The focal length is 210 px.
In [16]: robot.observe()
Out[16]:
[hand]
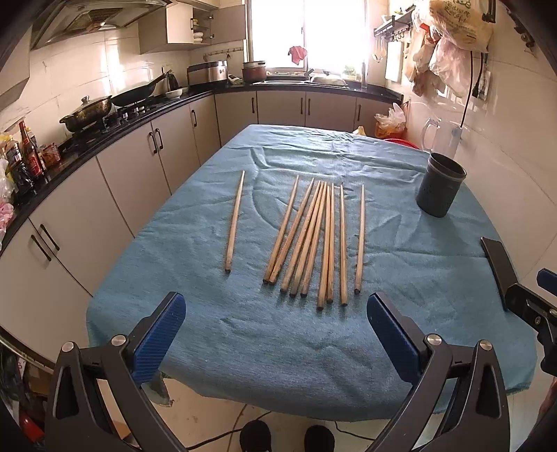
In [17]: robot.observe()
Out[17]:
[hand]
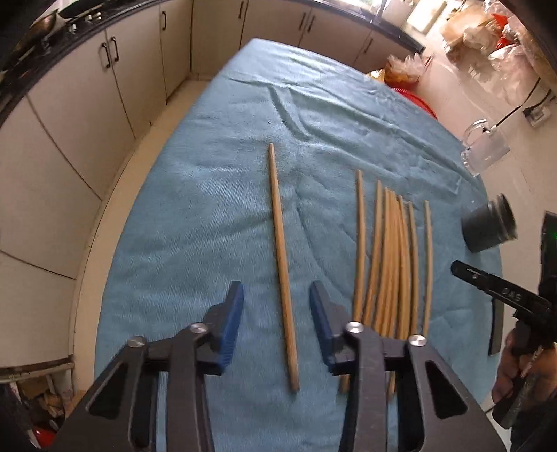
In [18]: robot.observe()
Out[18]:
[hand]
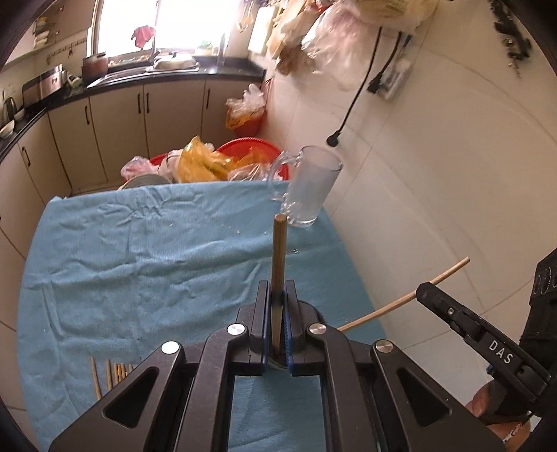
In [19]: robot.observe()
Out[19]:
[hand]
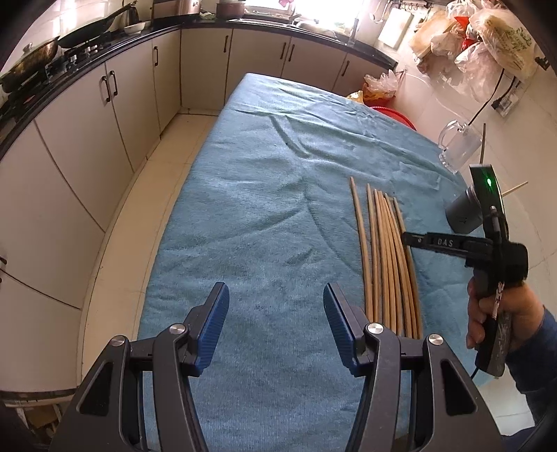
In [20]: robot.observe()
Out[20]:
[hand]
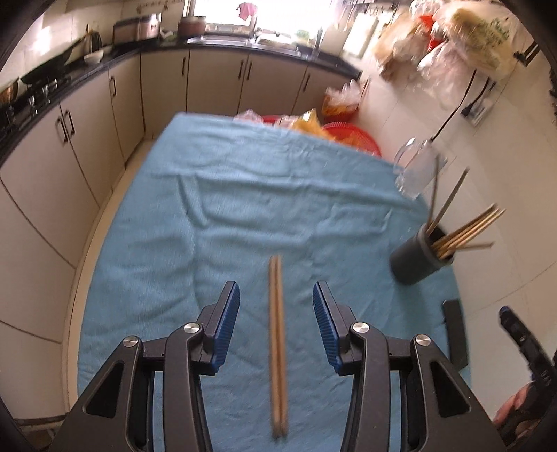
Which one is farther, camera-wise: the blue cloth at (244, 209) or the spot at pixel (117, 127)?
Probably the spot at pixel (117, 127).
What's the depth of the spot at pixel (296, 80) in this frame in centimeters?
Depth: 110.0 centimetres.
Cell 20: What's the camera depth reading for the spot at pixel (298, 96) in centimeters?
Roughly 120.3 centimetres.
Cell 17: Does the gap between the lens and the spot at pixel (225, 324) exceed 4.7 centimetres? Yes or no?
yes
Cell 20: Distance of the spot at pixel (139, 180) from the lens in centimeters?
That's 30.1 centimetres.
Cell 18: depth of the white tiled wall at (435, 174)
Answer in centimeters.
Approximately 31.8 centimetres.
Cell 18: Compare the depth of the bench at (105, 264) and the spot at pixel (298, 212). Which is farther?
The spot at pixel (298, 212) is deeper.
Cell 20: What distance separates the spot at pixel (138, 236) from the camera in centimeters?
Its depth is about 25.2 centimetres.
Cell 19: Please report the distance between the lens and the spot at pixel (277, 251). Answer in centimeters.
Somewhere near 21.6 centimetres.
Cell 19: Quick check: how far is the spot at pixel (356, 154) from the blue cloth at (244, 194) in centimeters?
The distance is about 22.8 centimetres.
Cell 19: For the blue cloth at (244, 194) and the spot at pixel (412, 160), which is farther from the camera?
The spot at pixel (412, 160).
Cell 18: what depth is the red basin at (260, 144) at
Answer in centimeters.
Roughly 80.2 centimetres from the viewpoint.
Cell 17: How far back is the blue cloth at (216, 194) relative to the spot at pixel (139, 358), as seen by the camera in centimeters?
By about 13.0 centimetres.
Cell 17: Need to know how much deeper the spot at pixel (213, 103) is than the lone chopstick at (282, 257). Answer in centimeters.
Just about 4.9 centimetres.
